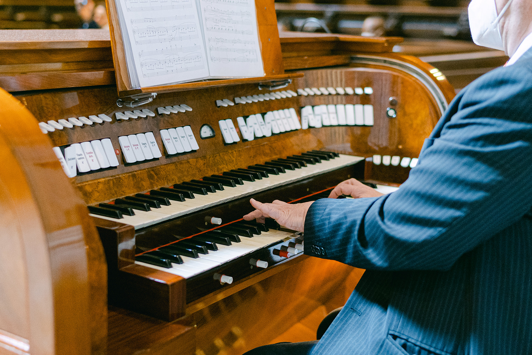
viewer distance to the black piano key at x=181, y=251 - 1.52 m
